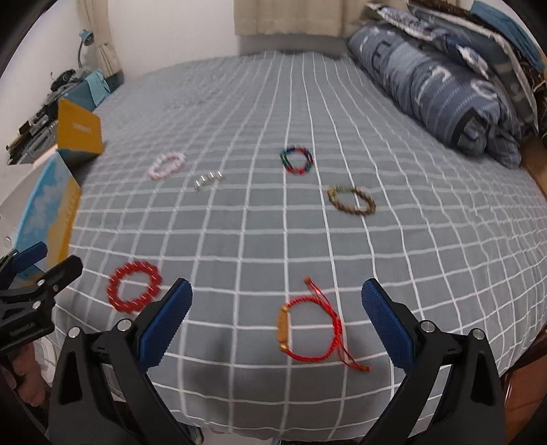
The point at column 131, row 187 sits 30.3 centimeters from the camera.
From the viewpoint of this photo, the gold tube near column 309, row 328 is 17.5 centimeters away.
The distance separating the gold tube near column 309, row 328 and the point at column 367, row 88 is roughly 86.3 centimeters.
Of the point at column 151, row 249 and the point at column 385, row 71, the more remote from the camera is the point at column 385, row 71.
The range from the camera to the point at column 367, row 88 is 66.3 centimeters.
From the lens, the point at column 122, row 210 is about 27.1 centimeters away.
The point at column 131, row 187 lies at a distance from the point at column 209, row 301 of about 26.2 centimeters.
